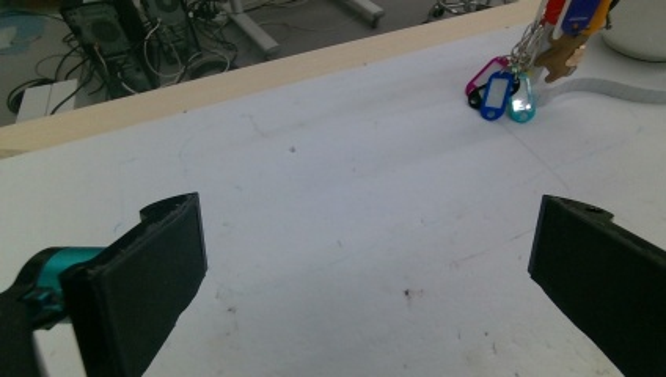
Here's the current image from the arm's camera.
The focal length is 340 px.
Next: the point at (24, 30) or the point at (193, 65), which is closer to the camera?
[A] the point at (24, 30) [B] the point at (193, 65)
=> B
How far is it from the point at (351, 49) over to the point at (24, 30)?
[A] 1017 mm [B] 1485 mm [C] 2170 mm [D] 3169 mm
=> C
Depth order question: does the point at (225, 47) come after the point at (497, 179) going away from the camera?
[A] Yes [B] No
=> A
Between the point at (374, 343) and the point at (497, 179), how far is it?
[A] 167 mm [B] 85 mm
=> A
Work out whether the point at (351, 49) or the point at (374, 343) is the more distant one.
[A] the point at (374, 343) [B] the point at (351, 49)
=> B
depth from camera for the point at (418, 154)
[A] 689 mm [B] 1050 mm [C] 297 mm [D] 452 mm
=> C
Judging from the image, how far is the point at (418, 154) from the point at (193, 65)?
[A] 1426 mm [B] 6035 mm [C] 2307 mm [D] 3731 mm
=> A
